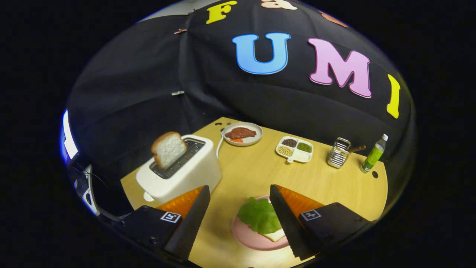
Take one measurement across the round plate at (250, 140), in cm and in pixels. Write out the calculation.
Real size ≈ 21.3 cm
Edge pixels: (221, 134), (262, 134)
Apparent size = 262 - 221 = 41 px
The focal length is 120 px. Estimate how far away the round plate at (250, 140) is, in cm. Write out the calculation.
Distance from the camera = focal length × real size / apparent size = 120 × 21.3 / 41 = 62.3 cm
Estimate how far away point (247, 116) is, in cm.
78.4
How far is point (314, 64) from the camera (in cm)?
39.8
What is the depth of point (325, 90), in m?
0.45
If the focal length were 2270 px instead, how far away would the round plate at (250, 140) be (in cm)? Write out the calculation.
Distance from the camera = focal length × real size / apparent size = 2270 × 21.3 / 41 = 1179.3 cm
